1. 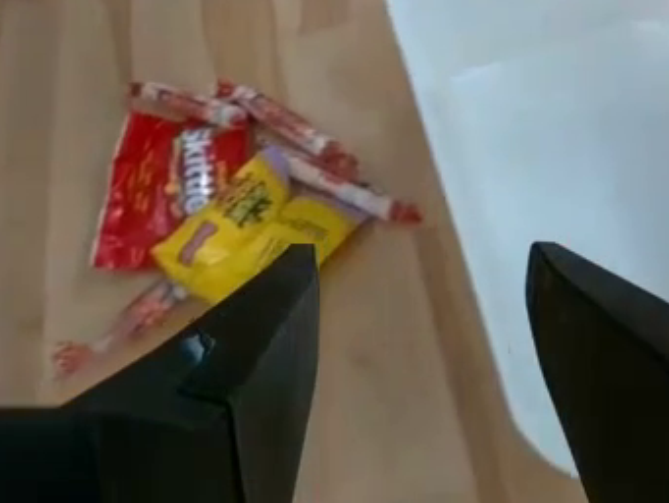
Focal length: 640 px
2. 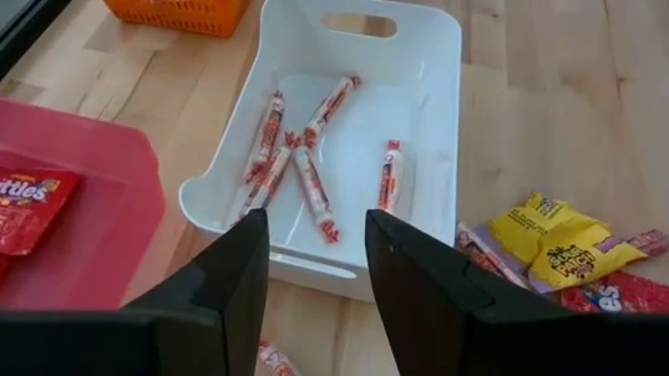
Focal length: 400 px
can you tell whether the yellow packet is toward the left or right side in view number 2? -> Right
